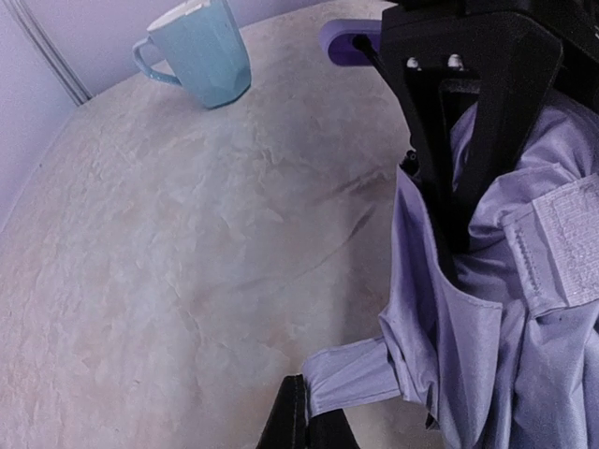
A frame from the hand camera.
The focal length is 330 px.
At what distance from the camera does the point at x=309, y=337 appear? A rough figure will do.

0.16m.

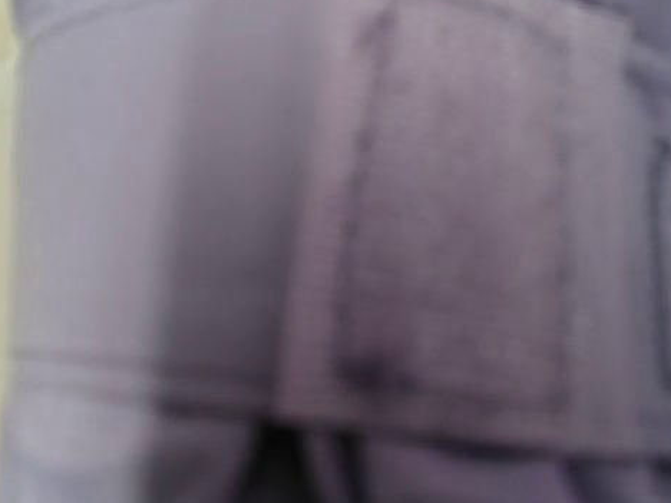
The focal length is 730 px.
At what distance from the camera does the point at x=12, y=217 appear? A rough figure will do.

0.09m.

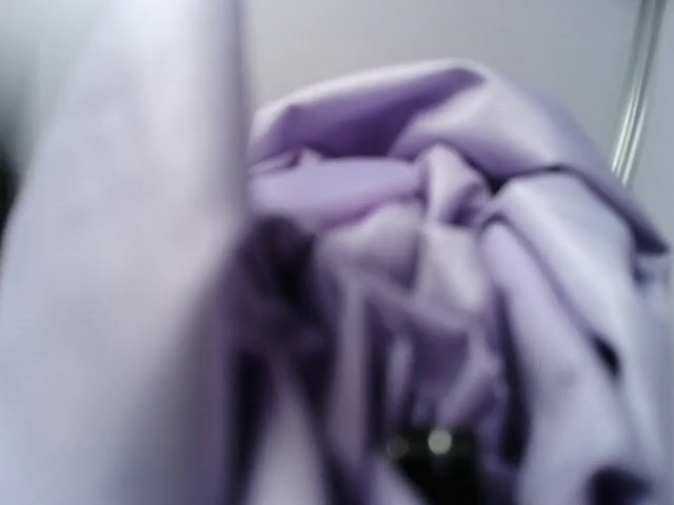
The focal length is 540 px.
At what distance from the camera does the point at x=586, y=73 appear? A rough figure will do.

0.70m.

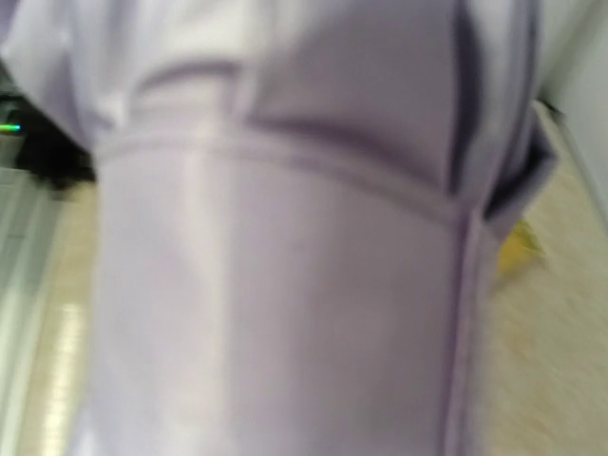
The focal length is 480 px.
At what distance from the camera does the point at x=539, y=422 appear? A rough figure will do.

0.44m.

